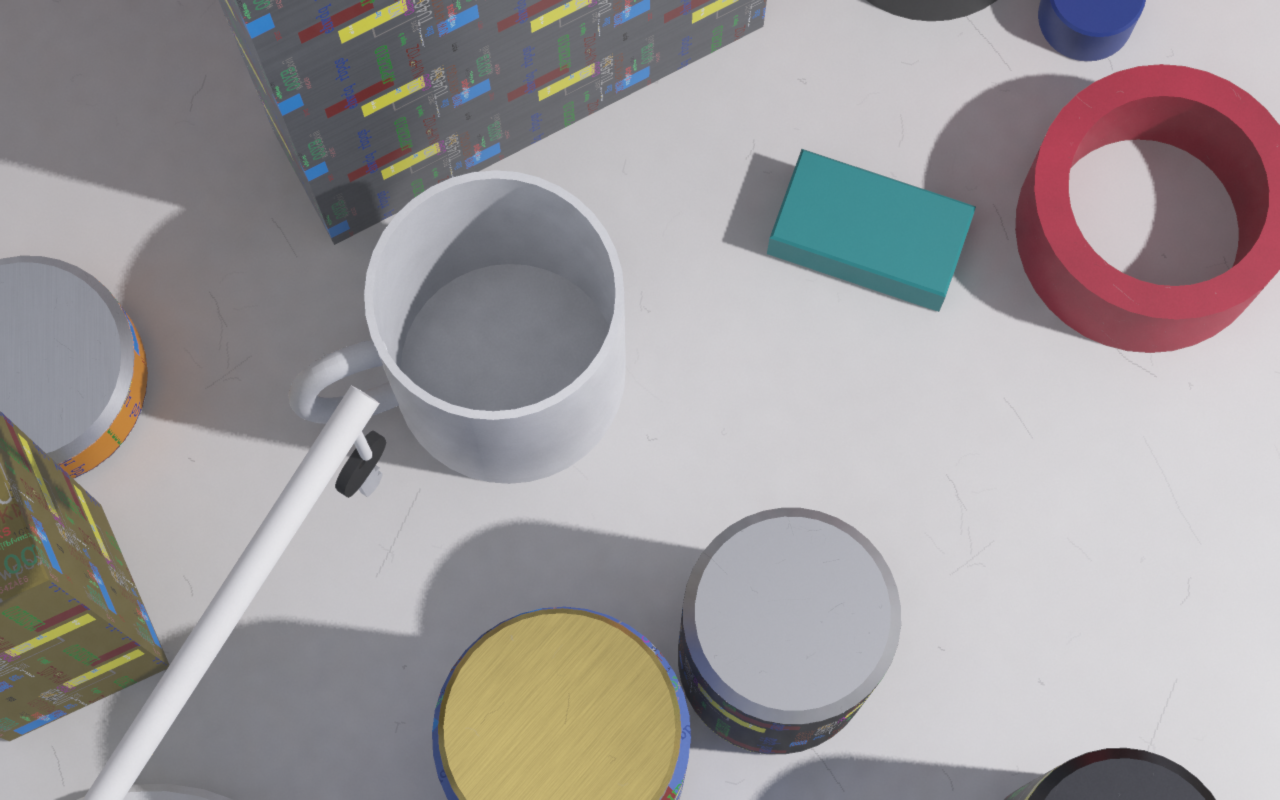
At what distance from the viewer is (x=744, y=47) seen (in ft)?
3.198

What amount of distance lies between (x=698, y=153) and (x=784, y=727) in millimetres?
260

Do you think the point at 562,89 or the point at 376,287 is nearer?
the point at 376,287

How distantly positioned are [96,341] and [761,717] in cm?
29.7

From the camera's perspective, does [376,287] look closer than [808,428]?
Yes

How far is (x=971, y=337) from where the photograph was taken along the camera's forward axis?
3.100 ft

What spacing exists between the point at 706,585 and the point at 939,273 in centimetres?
18.7

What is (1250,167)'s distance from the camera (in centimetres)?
92.6

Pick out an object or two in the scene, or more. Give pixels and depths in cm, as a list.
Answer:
- key (362, 469): 70.2 cm

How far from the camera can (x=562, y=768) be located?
0.770 m

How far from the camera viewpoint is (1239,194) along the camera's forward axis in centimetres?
94.8

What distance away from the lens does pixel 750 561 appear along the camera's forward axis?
81.2 centimetres

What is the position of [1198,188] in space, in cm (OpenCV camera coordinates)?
(22.3, -8.5, 96.0)

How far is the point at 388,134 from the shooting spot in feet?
2.878

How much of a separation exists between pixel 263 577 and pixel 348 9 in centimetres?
20.7

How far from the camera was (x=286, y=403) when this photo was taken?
0.938 meters

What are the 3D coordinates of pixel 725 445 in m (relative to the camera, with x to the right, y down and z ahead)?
(0.033, 0.018, 0.934)

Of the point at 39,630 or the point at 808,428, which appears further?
the point at 808,428
